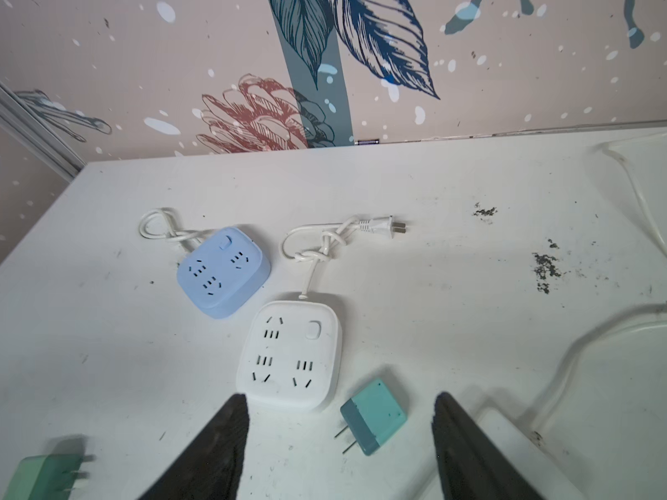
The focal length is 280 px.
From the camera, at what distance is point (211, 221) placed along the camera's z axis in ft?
1.46

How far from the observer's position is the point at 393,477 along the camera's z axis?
0.782 ft

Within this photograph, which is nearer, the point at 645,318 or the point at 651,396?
the point at 651,396

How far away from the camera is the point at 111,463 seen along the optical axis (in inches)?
11.39

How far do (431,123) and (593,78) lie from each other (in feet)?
0.70

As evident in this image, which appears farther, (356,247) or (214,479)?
(356,247)

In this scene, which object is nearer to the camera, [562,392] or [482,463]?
[482,463]

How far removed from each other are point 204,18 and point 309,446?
20.37 inches

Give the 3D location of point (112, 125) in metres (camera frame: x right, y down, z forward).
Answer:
(-0.433, -0.230, 0.560)

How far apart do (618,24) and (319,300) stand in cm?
47.6

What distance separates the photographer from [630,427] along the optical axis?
0.728 feet

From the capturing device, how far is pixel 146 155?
0.60 m

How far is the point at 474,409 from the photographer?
0.821 feet

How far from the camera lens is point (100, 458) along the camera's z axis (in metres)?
0.29

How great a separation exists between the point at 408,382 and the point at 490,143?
34.8cm

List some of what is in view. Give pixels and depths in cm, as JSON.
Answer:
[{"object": "table", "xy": [483, 268], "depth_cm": 31.7}, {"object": "white socket block", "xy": [292, 354], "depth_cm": 27.9}]

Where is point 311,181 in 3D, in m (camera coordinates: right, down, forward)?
(-0.035, -0.103, 0.450)

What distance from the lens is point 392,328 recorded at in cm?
30.2
